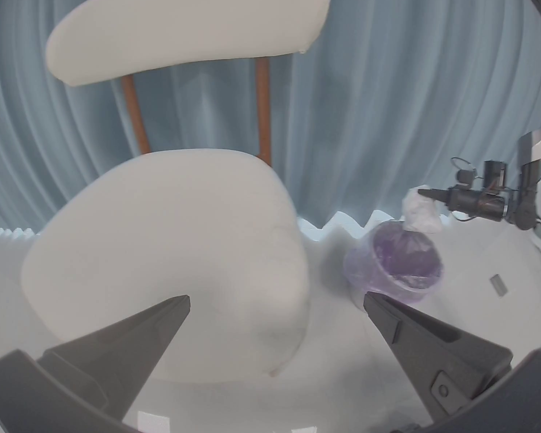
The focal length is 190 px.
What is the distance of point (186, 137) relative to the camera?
494 millimetres

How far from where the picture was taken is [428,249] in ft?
1.464

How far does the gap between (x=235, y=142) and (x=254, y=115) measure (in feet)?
0.345

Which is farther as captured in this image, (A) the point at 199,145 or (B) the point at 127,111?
(A) the point at 199,145

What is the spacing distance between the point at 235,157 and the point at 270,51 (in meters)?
0.201

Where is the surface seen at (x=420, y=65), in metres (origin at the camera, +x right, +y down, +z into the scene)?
(0.421, -0.417, 0.337)

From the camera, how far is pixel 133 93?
0.304 m

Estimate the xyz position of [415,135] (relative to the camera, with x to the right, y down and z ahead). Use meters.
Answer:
(0.479, -0.262, 0.491)

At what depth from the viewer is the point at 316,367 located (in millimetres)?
471

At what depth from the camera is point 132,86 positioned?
11.61 inches

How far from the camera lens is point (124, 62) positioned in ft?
0.749

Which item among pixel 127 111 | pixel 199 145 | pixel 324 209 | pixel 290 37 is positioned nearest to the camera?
pixel 290 37

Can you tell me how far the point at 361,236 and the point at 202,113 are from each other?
75.3 centimetres

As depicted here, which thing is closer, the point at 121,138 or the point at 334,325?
the point at 121,138

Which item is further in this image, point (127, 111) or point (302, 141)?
point (302, 141)

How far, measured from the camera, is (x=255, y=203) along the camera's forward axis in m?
0.269

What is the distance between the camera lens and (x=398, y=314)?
63 millimetres

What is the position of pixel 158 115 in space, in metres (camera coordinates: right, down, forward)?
(-0.305, -0.268, 0.423)

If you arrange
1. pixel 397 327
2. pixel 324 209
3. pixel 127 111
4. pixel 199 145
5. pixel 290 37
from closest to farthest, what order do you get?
pixel 397 327
pixel 290 37
pixel 127 111
pixel 199 145
pixel 324 209

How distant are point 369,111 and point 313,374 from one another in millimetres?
817

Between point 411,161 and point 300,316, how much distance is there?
754 millimetres

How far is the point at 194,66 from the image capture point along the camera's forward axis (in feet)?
1.072

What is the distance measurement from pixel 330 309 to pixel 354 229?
14.86 inches
